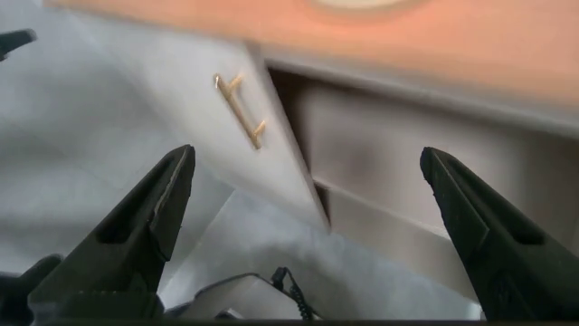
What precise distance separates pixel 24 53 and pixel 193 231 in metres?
0.678

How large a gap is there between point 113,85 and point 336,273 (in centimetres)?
75.4

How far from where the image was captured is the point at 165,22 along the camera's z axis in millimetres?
310

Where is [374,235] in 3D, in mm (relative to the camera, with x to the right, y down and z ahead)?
(222, 194, 768)

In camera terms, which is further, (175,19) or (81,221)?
(81,221)

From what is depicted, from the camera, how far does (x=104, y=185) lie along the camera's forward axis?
69.5 cm

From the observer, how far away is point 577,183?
0.387m

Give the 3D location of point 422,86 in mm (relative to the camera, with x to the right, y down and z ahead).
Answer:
(94, -53, 209)

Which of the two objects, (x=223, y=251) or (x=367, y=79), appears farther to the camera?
(x=223, y=251)

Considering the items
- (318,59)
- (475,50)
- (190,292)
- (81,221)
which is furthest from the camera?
(190,292)

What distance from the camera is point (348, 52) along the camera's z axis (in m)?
0.216

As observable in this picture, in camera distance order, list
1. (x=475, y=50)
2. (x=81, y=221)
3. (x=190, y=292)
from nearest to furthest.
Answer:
(x=475, y=50)
(x=81, y=221)
(x=190, y=292)

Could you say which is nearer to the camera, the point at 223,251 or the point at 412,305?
the point at 412,305

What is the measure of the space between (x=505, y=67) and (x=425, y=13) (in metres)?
0.076

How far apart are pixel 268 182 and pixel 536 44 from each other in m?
0.582

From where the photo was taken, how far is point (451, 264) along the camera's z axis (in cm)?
68.1

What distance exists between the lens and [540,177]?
18.70 inches

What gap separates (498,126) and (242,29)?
1.715 ft

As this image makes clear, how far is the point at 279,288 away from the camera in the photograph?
27.29 inches

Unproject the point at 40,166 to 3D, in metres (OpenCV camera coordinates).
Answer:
(-0.489, 0.010, 0.574)

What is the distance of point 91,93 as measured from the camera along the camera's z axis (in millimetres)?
602

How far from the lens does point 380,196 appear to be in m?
0.531

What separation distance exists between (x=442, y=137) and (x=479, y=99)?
40.9 cm
